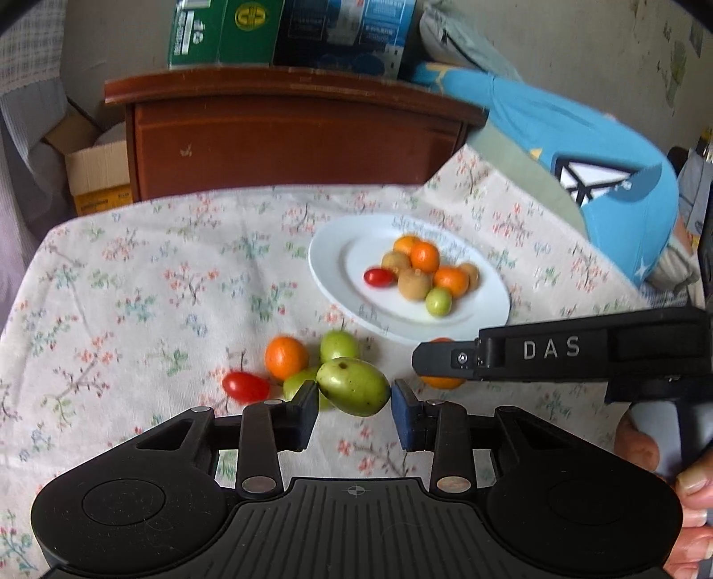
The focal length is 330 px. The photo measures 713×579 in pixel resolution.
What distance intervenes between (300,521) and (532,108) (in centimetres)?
47.3

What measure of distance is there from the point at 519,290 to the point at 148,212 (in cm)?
45.0

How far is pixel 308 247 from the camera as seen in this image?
339 millimetres

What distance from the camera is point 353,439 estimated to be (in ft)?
0.644

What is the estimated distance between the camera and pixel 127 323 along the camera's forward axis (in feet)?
0.724

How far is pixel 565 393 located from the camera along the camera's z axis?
0.253 m

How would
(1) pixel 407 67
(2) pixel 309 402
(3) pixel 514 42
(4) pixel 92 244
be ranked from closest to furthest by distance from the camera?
(2) pixel 309 402 < (4) pixel 92 244 < (1) pixel 407 67 < (3) pixel 514 42

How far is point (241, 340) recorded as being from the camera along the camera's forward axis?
0.765 feet

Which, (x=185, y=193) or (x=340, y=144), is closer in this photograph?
(x=185, y=193)

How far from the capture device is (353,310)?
0.259m

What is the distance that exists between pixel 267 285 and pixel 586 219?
343mm

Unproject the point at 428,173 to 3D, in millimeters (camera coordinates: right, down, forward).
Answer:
(106, -203, 466)

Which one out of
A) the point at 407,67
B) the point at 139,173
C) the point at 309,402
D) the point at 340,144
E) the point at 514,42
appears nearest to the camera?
the point at 309,402

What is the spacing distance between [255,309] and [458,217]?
32.9 centimetres

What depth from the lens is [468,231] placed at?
437mm

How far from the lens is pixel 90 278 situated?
24.3cm

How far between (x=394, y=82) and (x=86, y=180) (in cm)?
47.0

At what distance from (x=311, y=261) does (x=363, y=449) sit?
0.169 meters

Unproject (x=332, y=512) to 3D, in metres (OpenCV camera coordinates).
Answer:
(-0.005, 0.038, 0.054)

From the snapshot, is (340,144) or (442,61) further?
(442,61)

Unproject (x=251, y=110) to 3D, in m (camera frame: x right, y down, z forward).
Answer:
(-0.119, -0.221, 0.311)

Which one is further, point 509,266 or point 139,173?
point 509,266

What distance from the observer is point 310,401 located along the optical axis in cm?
12.3
